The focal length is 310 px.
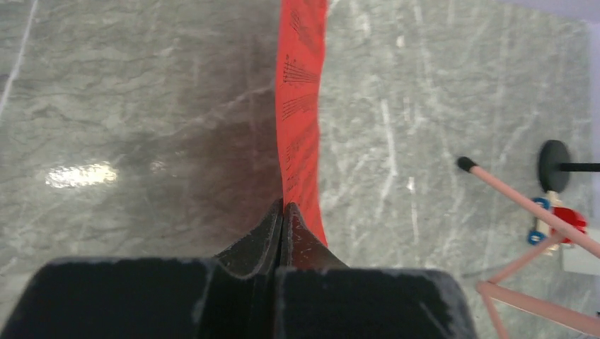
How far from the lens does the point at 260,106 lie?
1.042 ft

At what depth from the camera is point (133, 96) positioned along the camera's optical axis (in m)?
0.263

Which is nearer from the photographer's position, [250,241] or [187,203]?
[250,241]

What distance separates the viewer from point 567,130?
650 millimetres

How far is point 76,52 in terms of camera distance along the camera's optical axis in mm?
243

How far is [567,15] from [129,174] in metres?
0.863

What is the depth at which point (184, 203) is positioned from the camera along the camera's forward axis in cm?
28.4

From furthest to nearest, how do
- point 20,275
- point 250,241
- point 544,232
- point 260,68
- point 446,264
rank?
point 544,232 > point 446,264 > point 260,68 > point 20,275 > point 250,241

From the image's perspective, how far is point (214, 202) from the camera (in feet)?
0.974

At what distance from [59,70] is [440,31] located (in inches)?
18.48

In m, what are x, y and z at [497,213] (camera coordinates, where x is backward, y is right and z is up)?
(-0.528, 0.346, -0.074)

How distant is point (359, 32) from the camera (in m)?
0.378

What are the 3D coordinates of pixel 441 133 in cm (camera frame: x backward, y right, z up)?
(-45.4, 21.2, 5.6)

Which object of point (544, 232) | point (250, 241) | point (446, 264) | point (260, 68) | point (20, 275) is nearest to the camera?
point (250, 241)

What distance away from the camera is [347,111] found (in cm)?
37.1

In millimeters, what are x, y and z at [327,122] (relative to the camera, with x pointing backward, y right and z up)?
(-356, 33, 57)

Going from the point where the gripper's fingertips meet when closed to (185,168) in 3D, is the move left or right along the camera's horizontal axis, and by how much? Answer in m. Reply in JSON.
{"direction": "left", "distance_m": 0.100}

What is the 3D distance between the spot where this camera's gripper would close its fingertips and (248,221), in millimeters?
174

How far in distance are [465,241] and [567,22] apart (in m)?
0.542

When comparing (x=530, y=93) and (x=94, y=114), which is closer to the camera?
(x=94, y=114)

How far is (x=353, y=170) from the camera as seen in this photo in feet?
1.236

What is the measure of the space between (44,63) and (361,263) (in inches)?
14.72

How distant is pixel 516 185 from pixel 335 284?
65.6 cm

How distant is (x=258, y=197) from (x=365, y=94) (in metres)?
0.188

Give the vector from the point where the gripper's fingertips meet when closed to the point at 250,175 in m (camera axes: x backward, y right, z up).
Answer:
(-0.165, -0.044, 0.013)

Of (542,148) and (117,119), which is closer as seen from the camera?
(117,119)

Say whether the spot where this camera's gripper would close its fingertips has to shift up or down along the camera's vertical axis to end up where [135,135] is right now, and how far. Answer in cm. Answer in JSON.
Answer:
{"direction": "up", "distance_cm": 4.9}
